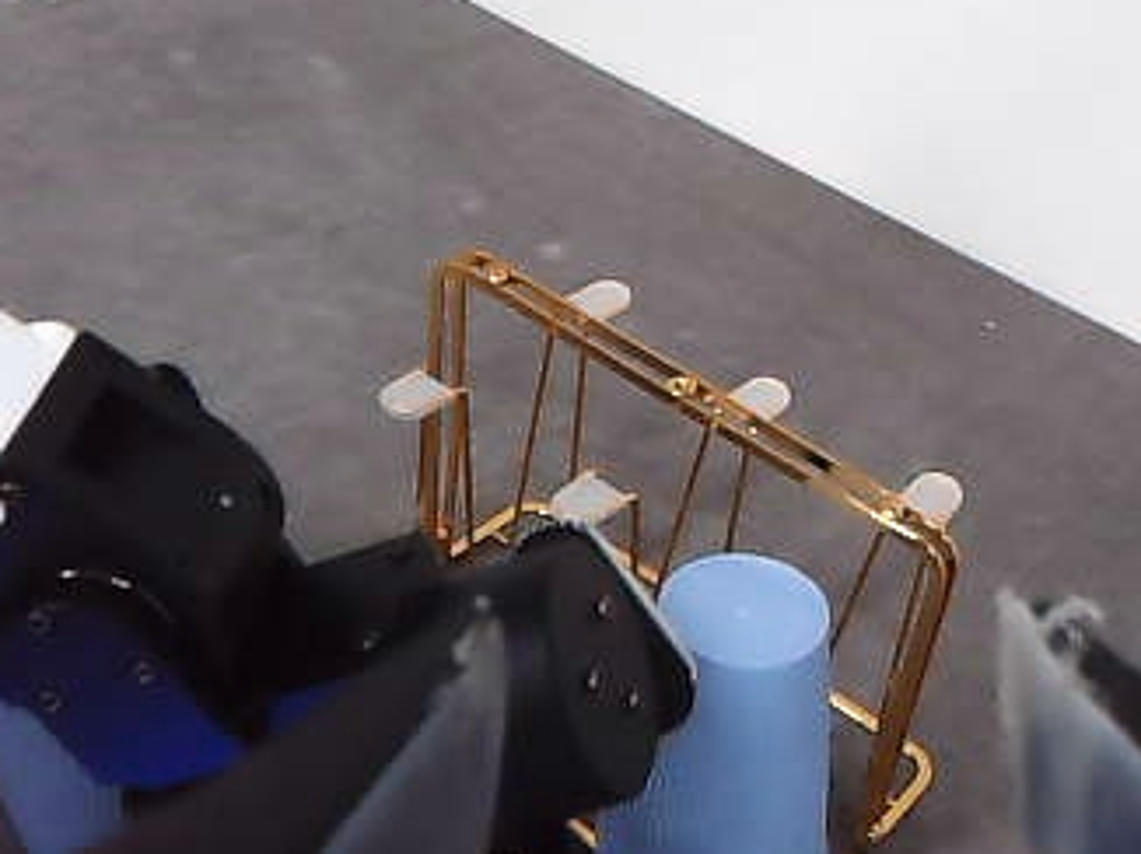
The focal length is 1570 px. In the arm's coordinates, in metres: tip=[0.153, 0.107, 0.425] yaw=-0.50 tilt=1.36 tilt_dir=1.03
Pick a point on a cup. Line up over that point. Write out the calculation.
Cup: at (733, 747)
Where the gripper would land: below the image
Gap right in the image ≈ 0.045 m
Gap up in the image ≈ 0.250 m
Image right, in the arm's axes = (cos(yaw), sin(yaw)) = (cos(-0.50), sin(-0.50)) = (0.878, -0.479)
Image up, in the arm's axes = (-sin(yaw), cos(yaw)) = (0.479, 0.878)
Move = gap right × image right + gap up × image up = 0.045 × (0.878, -0.479) + 0.250 × (0.479, 0.878) = (0.159, 0.198) m
Goal = tip + move = (0.153, 0.107) + (0.159, 0.198) = (0.312, 0.305) m
Distance to move = √(0.159² + 0.198²) = 0.254 m
Lined up to begin with (within 0.02 m)? 0.254 ≥ 0.02, so no
